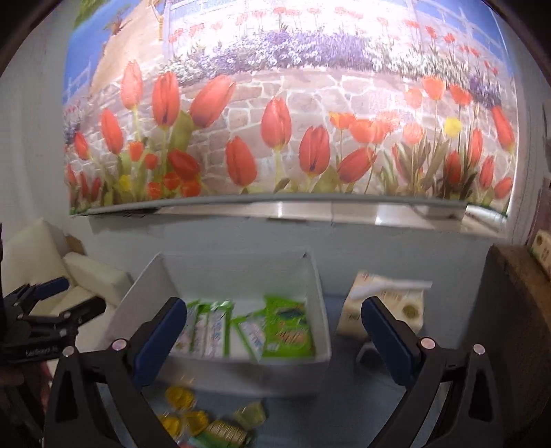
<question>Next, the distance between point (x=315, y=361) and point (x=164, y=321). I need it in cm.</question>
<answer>15.7</answer>
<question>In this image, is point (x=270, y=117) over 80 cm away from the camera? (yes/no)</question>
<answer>No.</answer>
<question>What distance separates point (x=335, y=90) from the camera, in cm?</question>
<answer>29.1</answer>
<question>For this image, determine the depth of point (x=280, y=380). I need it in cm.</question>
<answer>20.4</answer>
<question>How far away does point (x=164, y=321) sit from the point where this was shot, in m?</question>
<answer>0.082</answer>
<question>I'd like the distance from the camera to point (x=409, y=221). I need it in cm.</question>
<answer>40.4</answer>
